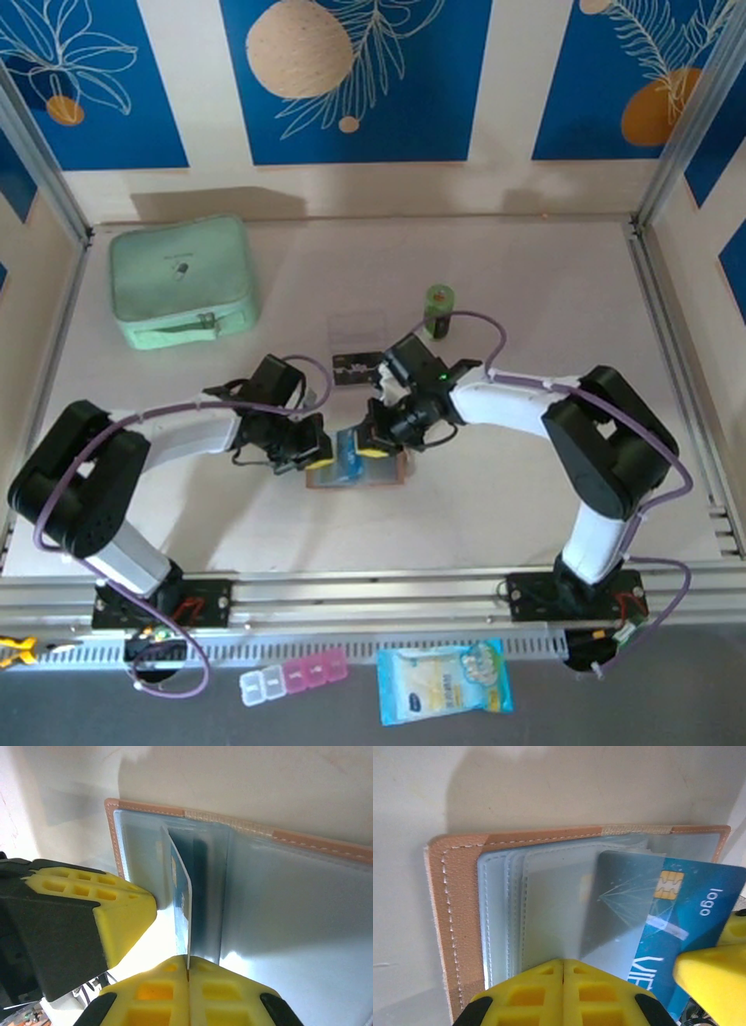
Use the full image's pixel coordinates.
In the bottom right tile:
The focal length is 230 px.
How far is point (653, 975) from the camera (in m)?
0.10
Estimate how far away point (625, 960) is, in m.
0.10
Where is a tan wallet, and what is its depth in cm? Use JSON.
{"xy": [460, 921], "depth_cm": 6.4}
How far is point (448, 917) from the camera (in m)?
0.06
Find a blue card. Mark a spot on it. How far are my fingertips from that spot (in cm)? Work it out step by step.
Where the fingertips would meet: pixel (563, 970), depth ≈ 9.4 cm
Blue card: pixel (690, 921), depth ≈ 9.3 cm
Ahead = object depth - fingertip depth = 9.3 - 9.4 = -0.1 cm
Right of the fingertips ≈ 5.2 cm
Down from the fingertips ≈ -2.0 cm
Total distance = √(ahead² + right² + down²) = √((-0.1)² + 5.2² + (-2.0)²) = 5.6 cm
